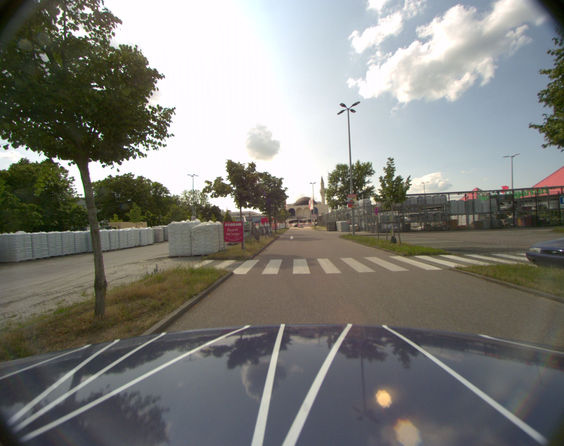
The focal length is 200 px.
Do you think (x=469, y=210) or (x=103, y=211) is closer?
(x=469, y=210)

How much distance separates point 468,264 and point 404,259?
6.50 ft

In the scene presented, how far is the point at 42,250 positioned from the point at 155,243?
450 inches

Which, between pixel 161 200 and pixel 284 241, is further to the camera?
pixel 161 200

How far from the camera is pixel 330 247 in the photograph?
43.7ft

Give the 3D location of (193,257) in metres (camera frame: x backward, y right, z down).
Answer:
(-10.14, -4.61, 1.65)

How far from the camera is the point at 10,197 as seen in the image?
25665 millimetres

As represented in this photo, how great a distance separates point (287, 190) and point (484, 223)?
2446 centimetres

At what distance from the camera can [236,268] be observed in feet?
25.5

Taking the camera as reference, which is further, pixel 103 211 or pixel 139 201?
pixel 139 201

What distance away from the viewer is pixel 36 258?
43.1ft

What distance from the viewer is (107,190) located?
6575 cm

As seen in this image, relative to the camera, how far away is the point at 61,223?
47.8 meters

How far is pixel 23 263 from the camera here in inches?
488

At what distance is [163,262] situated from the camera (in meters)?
9.88

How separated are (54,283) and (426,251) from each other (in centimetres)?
1502

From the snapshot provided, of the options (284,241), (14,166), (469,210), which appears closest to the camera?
(284,241)

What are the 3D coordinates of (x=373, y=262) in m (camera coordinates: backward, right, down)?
(-7.93, 3.61, 1.49)

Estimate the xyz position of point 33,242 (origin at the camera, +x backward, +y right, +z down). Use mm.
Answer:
(-13038, -16454, 1170)

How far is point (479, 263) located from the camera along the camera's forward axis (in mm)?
7256

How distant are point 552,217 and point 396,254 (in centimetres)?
3761

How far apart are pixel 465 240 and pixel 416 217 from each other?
11.0m

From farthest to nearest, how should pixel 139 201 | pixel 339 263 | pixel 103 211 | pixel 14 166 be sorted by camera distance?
1. pixel 139 201
2. pixel 103 211
3. pixel 14 166
4. pixel 339 263
